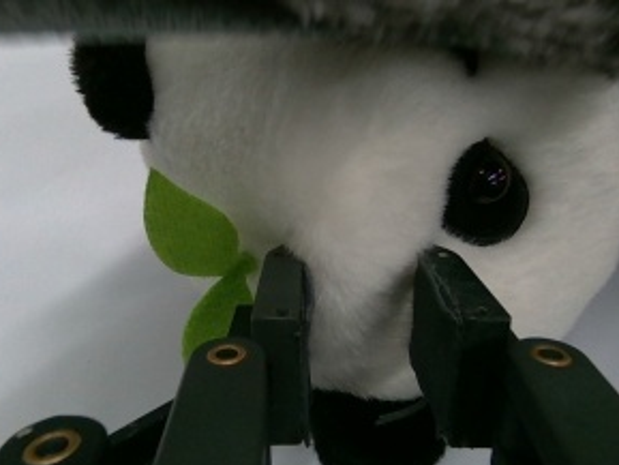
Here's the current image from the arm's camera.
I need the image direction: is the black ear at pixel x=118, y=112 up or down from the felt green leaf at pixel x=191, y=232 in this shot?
up
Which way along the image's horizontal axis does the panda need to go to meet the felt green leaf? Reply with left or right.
left
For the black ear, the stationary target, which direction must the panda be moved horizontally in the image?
left
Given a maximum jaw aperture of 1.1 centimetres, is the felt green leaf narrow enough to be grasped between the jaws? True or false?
false
